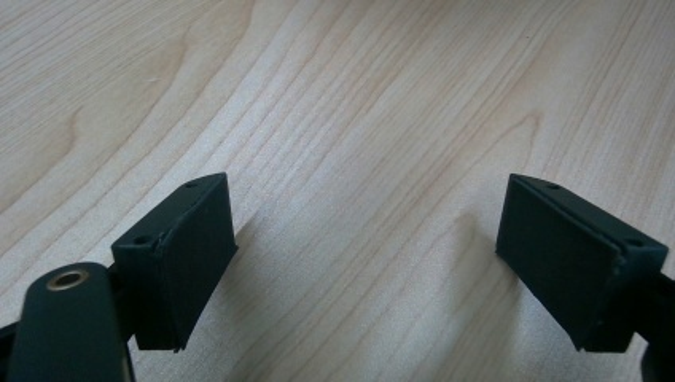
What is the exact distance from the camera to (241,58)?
0.451ft

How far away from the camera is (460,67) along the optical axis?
0.444 ft

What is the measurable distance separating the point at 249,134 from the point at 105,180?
0.049 m

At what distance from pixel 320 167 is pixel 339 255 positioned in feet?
0.100

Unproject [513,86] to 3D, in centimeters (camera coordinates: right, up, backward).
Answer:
(6.7, 4.0, -13.1)

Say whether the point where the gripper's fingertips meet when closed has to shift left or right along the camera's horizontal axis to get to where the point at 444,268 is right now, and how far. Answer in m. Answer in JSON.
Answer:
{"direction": "right", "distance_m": 0.022}

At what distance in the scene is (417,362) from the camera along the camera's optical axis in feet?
0.295

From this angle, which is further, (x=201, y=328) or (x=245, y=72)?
(x=245, y=72)

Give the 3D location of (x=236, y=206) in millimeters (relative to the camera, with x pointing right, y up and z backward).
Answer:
(-32, -5, -110)

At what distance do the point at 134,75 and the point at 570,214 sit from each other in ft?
0.491

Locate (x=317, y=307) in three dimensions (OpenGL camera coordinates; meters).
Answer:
(-0.005, -0.033, -0.096)

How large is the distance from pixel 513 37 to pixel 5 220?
19.5 centimetres

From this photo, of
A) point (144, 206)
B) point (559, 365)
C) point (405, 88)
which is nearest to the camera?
point (559, 365)

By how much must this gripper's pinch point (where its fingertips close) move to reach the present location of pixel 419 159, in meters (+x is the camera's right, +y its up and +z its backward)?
(0.018, 0.018, -0.003)

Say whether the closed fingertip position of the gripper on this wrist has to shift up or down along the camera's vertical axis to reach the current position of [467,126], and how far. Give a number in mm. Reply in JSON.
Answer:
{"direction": "up", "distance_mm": 31}

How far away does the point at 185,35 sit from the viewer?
0.470 feet

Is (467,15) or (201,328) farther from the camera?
(467,15)

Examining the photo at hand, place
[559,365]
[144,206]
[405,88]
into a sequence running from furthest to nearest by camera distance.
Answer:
[405,88], [144,206], [559,365]

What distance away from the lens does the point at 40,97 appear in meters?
0.129

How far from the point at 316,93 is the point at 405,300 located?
0.262 ft

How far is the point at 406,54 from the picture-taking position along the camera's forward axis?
0.138 metres

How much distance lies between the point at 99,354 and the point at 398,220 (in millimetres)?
81

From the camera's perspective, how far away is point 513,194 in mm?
84

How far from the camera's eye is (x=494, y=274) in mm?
100

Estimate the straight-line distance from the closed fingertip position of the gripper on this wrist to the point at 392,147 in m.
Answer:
0.025

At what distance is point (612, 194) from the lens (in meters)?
0.111

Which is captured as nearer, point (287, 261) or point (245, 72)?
point (287, 261)
